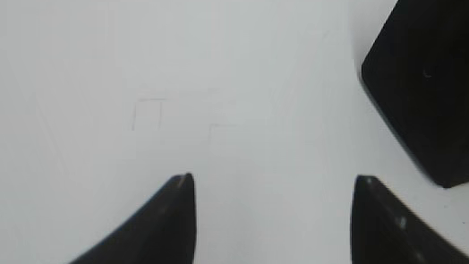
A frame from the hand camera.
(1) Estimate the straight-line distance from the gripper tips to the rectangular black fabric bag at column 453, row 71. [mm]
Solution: Measured from the fingertips, the rectangular black fabric bag at column 453, row 71 is 277 millimetres away.
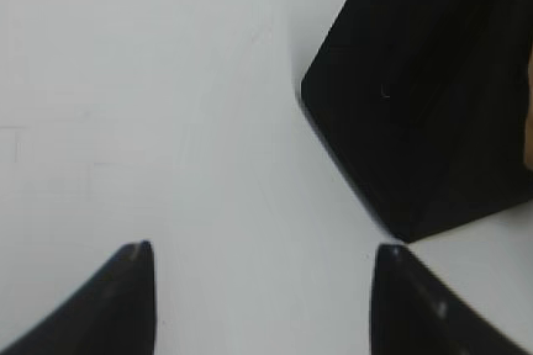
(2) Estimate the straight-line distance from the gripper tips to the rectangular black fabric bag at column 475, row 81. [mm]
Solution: Measured from the fingertips, the rectangular black fabric bag at column 475, row 81 is 250 millimetres away.
